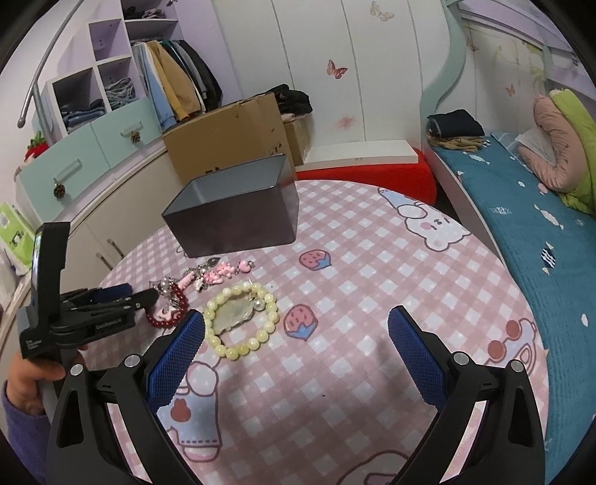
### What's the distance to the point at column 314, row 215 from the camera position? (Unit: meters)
It's about 0.275 meters away.

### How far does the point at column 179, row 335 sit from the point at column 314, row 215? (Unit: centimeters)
About 21.8 centimeters.

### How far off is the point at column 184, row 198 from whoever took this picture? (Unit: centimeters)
27.8 centimeters, roughly.

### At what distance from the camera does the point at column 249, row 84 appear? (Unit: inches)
Maybe 47.3 inches.

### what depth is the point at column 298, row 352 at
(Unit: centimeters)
Close to 15.5 centimeters.

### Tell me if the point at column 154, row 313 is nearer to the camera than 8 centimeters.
nope

